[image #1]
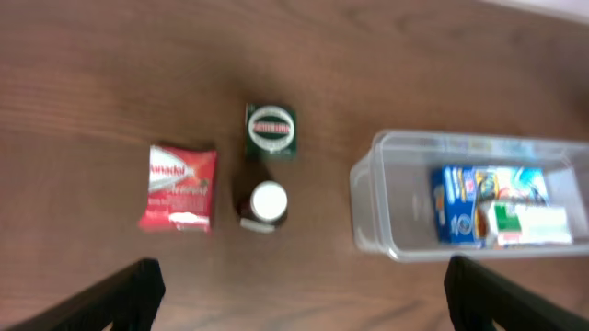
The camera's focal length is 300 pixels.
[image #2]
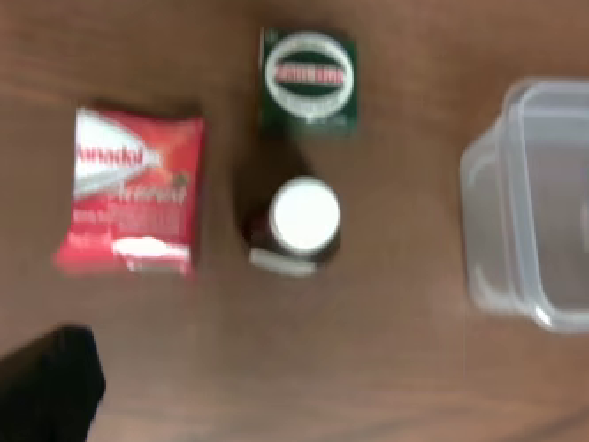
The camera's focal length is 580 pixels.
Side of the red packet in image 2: left.
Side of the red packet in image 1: left.
